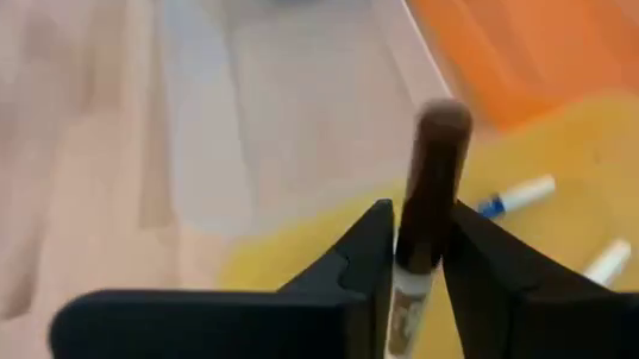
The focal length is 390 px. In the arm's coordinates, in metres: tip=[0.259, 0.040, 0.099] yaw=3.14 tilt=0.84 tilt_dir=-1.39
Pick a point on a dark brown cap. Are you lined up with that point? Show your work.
Dark brown cap: pixel (433, 169)
Where the gripper would land if it went straight down: (435, 268)
Gap right in the picture ≈ 0.008 m
Gap up in the picture ≈ 0.000 m
Picture right, in the arm's axes = (cos(yaw), sin(yaw)) = (cos(3.14), sin(3.14)) = (-1.000, 0.002)
Picture up, in the arm's axes = (-sin(yaw), cos(yaw)) = (-0.002, -1.000)
Move = gap right × picture right + gap up × picture up = 0.008 × (-1.000, 0.002) + 0.000 × (-0.002, -1.000) = (-0.008, 0.000) m
New position = tip + move = (0.259, 0.040) + (-0.008, 0.000) = (0.251, 0.040) m
Distance to move = √((-0.008)² + 0.000²) = 0.008 m
Lined up (within 0.02 m)? 0.008 < 0.02, so yes
